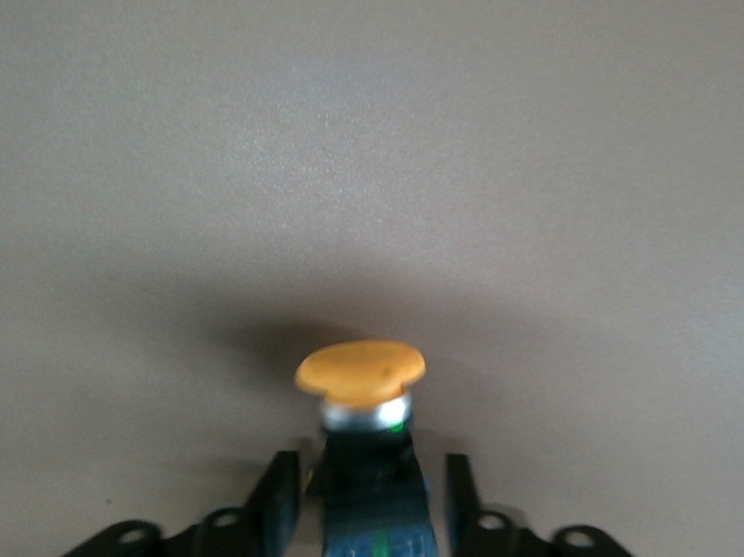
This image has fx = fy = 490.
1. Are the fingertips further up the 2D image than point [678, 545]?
yes
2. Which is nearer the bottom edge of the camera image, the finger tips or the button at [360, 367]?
the finger tips
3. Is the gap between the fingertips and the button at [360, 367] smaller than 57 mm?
yes
